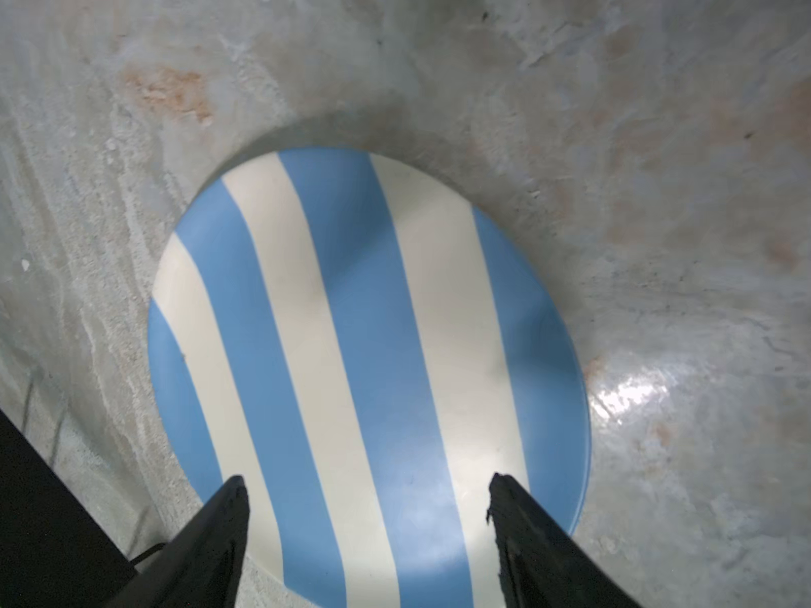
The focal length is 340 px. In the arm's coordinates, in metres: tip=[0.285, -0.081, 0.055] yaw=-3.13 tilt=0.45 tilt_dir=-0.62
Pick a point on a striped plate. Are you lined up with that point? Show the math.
Striped plate: pixel (365, 370)
Going straight down, the gripper lands at: (409, 407)
Offset right in the picture ~ -0.019 m
Offset up in the picture ~ 0.012 m
Picture right, in the arm's axes = (cos(yaw), sin(yaw)) = (cos(-3.13), sin(-3.13)) = (-1.000, -0.012)
Picture up, in the arm's axes = (-sin(yaw), cos(yaw)) = (0.012, -1.000)
Move = offset right * picture right + offset up * picture up = -0.019 * (-1.000, -0.012) + 0.012 * (0.012, -1.000) = (0.019, -0.012) m
New position = tip + move = (0.285, -0.081) + (0.019, -0.012) = (0.304, -0.093) m
Length of the move = sqrt(0.019**2 + (-0.012)**2) = 0.022 m
Lined up (within 0.02 m)? 0.022 >= 0.02, so no
